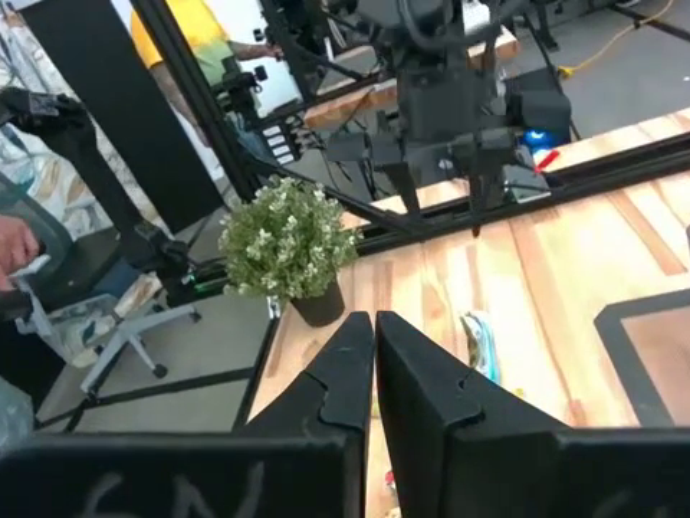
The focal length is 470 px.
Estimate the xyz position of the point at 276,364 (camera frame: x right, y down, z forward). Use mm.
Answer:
(-98, 150, 666)

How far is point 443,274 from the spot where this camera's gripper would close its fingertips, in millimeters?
593

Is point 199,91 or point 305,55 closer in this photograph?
point 199,91

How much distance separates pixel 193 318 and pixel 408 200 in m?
2.41

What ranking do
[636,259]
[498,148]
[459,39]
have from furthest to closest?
[636,259] → [498,148] → [459,39]

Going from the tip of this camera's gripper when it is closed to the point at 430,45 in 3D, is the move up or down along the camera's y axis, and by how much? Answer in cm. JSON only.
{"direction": "up", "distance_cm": 15.1}

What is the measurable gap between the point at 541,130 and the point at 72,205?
2.78 m

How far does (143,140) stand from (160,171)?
247 mm

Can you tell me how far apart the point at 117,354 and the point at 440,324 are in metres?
2.42

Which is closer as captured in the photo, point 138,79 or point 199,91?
point 199,91

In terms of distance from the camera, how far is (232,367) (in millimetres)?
2102

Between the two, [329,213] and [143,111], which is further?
[143,111]

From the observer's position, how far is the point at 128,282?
2144mm

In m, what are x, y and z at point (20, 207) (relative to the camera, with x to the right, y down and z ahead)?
(-1.589, -0.250, 2.240)

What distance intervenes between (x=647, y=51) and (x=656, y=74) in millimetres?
458

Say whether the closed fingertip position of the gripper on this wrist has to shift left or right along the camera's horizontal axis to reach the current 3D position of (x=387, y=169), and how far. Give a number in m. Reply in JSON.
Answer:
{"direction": "right", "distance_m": 0.025}

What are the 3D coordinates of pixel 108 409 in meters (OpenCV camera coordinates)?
(-1.128, 0.716, 2.201)

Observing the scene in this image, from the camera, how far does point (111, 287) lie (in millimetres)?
2048

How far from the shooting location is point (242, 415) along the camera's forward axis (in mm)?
609

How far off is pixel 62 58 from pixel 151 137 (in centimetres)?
69.6

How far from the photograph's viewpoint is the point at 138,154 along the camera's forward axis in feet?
10.70

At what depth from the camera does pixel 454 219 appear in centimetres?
75.6

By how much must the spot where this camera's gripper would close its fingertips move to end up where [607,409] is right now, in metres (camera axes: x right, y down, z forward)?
(0.233, 0.121, 0.324)

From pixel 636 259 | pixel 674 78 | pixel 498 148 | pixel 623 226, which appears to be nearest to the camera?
pixel 498 148

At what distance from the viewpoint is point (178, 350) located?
7.828 ft

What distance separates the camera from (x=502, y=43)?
1.52 m

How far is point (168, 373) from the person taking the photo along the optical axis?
2.25 meters
